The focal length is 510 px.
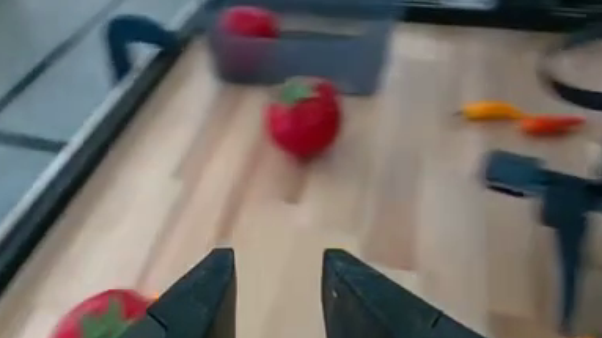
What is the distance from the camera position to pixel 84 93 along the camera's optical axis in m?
2.146

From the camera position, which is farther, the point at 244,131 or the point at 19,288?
the point at 244,131

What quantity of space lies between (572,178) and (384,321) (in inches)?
11.39

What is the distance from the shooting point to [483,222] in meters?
0.396

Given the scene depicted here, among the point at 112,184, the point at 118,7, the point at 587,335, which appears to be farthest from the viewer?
the point at 118,7

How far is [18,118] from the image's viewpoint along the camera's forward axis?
2.005 metres

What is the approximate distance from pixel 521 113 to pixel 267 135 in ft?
0.756

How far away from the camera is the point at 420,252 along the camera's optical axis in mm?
374

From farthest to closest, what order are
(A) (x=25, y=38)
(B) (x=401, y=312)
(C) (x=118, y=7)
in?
(C) (x=118, y=7), (A) (x=25, y=38), (B) (x=401, y=312)

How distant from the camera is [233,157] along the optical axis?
0.449 meters

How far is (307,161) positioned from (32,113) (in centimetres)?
195.6

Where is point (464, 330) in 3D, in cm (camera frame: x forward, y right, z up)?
(7.1, 2.2, -2.2)

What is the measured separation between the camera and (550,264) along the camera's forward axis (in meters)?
0.366

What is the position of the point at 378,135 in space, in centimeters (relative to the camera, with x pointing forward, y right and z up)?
(47.3, 6.8, 2.9)

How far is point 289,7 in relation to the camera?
65.9cm

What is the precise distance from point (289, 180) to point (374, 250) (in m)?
0.096

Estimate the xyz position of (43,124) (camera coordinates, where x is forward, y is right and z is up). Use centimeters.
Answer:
(196.5, -104.9, 18.1)

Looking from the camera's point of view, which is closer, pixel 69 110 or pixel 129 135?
pixel 129 135

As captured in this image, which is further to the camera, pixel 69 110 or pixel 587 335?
pixel 69 110

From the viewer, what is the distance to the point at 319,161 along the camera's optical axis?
1.470 feet

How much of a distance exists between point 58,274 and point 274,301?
15.9 cm

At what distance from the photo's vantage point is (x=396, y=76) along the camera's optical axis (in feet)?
1.804

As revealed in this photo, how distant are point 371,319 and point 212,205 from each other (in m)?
0.338
